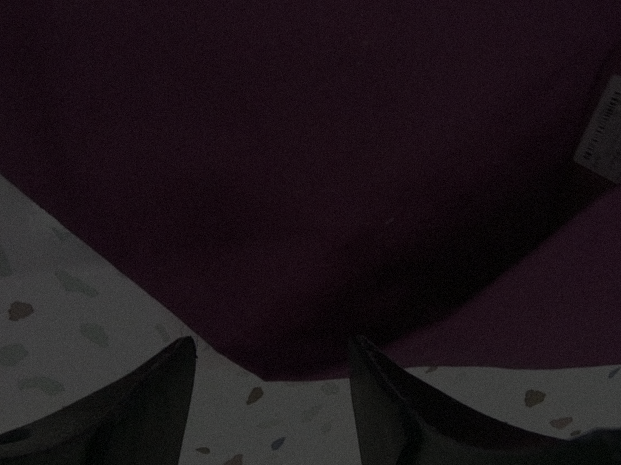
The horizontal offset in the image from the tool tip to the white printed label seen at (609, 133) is 6 inches to the right.
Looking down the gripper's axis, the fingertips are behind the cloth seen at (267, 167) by 3 inches.
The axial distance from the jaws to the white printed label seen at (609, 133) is 4 inches.
